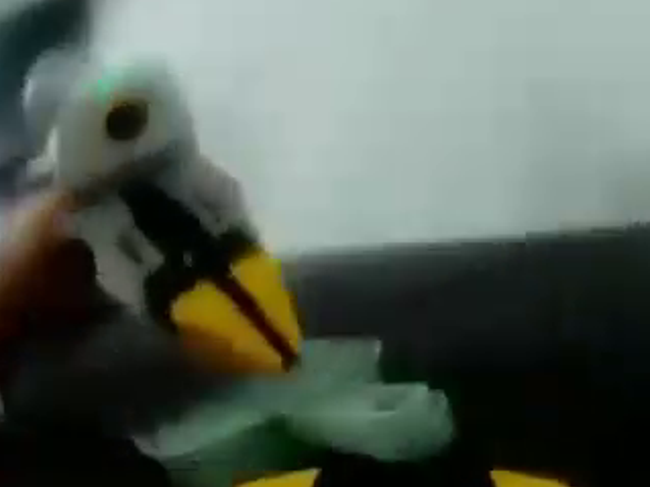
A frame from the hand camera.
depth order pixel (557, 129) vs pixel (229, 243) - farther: pixel (557, 129)
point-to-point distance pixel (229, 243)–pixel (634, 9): 59.9 cm
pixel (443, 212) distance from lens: 74.3 cm
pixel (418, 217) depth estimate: 78.7 cm
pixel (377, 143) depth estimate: 81.5 cm
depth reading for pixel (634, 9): 40.9 cm
